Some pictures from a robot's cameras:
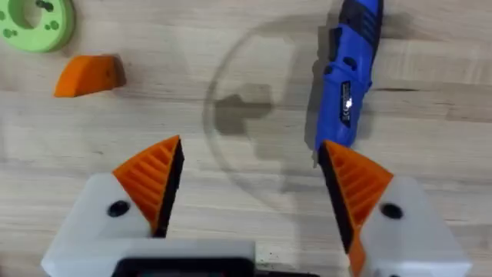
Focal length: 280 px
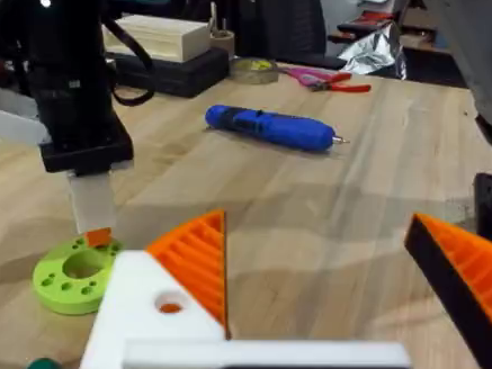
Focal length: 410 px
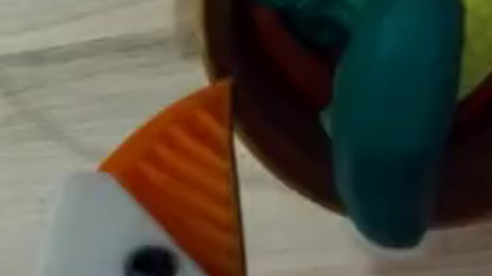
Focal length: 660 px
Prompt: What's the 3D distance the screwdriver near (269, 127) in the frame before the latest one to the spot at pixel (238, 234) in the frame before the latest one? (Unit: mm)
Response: The vector from the screwdriver near (269, 127) in the frame before the latest one to the spot at pixel (238, 234) in the frame before the latest one has a length of 223 mm.

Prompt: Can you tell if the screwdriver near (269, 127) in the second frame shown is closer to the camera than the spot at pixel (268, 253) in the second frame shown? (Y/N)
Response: N

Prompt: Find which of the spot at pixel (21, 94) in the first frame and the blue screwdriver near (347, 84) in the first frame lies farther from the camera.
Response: Checking the spot at pixel (21, 94) in the first frame against the blue screwdriver near (347, 84) in the first frame, the farther from the camera turns out to be the spot at pixel (21, 94) in the first frame.

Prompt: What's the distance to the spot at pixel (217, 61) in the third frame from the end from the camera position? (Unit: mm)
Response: The spot at pixel (217, 61) in the third frame from the end has a depth from the camera of 340 mm.

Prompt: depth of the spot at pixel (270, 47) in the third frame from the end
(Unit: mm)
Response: The spot at pixel (270, 47) in the third frame from the end has a depth from the camera of 334 mm.

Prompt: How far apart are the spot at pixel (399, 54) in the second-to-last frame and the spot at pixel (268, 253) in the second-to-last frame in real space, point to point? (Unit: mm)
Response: The Euclidean distance from the spot at pixel (399, 54) in the second-to-last frame to the spot at pixel (268, 253) in the second-to-last frame measures 1379 mm.

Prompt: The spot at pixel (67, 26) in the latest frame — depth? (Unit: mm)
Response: The range from the camera to the spot at pixel (67, 26) in the latest frame is 309 mm.

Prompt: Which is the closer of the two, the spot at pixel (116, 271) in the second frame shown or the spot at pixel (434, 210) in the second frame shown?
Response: The spot at pixel (116, 271) in the second frame shown and the spot at pixel (434, 210) in the second frame shown differ in depth, and the closer of them is the spot at pixel (116, 271) in the second frame shown.

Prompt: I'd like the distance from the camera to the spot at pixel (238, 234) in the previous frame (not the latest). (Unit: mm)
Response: In camera coordinates, the spot at pixel (238, 234) in the previous frame (not the latest) has a depth of 446 mm.

